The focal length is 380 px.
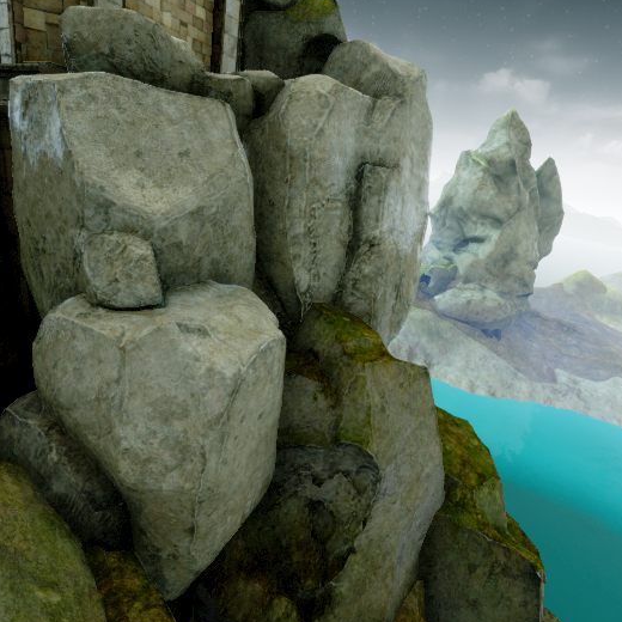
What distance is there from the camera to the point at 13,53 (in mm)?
9214

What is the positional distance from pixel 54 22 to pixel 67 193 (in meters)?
5.34

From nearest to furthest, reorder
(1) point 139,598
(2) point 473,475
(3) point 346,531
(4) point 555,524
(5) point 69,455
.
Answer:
(1) point 139,598 < (5) point 69,455 < (3) point 346,531 < (2) point 473,475 < (4) point 555,524

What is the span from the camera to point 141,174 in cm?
798

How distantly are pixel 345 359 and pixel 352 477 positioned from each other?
3.13m

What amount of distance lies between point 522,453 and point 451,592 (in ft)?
101

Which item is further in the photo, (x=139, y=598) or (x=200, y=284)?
(x=200, y=284)

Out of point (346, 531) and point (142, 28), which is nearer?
point (142, 28)

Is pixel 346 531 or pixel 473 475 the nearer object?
pixel 346 531

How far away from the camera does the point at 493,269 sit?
5128cm

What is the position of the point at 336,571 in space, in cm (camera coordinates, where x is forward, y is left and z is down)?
(1006, -67, 657)

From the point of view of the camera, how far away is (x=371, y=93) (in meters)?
13.2

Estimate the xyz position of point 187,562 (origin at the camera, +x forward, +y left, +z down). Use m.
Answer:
(7.88, 2.41, 4.92)

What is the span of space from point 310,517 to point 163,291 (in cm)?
716

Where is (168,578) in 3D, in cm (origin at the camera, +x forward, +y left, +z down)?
(803, 283, 530)

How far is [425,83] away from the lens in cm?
1384

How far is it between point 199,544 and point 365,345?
621 centimetres

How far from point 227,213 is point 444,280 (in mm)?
47119

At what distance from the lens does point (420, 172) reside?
47.9 ft

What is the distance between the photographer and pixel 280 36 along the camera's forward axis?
14.6 m

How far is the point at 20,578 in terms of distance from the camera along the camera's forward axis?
5694 mm

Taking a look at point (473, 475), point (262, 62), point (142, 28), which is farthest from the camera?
point (262, 62)

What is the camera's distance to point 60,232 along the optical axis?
800 centimetres
